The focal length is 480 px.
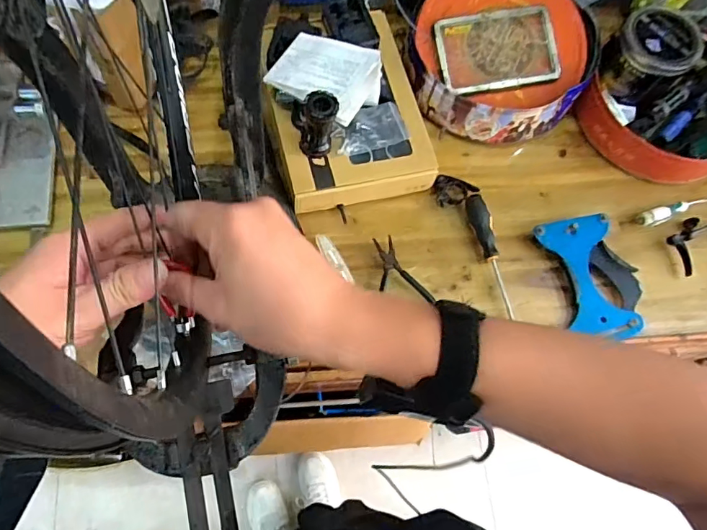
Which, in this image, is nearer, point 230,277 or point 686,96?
point 230,277

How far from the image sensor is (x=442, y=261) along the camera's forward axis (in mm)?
760

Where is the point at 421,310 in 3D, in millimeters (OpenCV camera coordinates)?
(36, 26, 269)

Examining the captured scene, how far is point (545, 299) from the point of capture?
2.487 ft

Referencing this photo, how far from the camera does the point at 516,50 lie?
0.821 meters

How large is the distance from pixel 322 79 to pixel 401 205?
0.220m

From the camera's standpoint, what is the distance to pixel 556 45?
0.826 metres

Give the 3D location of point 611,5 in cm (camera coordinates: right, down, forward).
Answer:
(46.6, -47.1, 95.8)

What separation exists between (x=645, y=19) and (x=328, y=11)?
50.3 cm

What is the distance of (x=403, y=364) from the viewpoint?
25.6 cm

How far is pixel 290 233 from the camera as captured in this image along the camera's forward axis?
269 millimetres

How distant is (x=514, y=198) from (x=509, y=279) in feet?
0.460

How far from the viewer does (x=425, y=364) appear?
0.255 meters

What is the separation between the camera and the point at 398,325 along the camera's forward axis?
258 mm

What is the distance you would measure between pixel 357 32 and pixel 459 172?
10.97 inches

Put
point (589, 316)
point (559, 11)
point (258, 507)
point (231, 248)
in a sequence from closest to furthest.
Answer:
point (231, 248) → point (589, 316) → point (559, 11) → point (258, 507)

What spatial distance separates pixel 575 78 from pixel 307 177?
18.25 inches

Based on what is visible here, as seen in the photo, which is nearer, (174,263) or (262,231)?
(262,231)

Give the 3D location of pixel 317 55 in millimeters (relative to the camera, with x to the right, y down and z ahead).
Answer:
(-57, -308, 734)

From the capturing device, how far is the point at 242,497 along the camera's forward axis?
127.2cm

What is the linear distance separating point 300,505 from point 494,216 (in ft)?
3.011

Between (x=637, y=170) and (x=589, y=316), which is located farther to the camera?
(x=637, y=170)

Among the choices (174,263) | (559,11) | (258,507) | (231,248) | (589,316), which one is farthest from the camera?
(258,507)
